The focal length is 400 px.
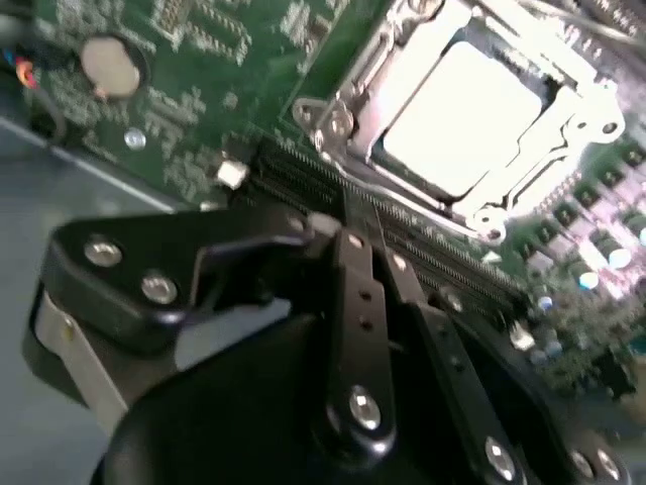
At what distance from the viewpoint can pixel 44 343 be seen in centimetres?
7.8

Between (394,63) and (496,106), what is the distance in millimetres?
37

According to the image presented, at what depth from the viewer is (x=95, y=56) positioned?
0.14m

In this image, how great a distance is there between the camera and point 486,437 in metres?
0.07

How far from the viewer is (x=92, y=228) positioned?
7.6 centimetres

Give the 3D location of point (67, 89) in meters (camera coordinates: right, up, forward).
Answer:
(-0.096, 0.057, 0.150)

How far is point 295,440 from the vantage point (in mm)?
61

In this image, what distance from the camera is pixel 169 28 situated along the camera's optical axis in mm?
135

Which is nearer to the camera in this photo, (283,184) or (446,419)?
(446,419)

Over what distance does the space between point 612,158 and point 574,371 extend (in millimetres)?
124

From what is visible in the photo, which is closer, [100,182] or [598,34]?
[598,34]

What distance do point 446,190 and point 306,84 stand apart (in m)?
0.07

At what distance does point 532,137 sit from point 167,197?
5.70 inches

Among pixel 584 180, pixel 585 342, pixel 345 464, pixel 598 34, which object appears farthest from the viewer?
pixel 585 342

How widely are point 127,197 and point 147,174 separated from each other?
0.043 ft

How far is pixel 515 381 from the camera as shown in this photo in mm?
93

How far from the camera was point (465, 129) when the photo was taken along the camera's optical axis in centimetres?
13.8

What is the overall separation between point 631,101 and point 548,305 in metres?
0.09

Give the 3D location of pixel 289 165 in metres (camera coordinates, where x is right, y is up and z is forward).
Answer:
(-0.012, 0.030, 0.157)

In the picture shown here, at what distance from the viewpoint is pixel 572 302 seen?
0.614 feet

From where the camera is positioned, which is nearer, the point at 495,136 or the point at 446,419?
the point at 446,419

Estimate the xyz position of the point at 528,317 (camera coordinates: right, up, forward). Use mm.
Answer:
(93, -35, 178)

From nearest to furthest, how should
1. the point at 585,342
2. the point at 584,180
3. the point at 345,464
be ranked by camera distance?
the point at 345,464, the point at 584,180, the point at 585,342
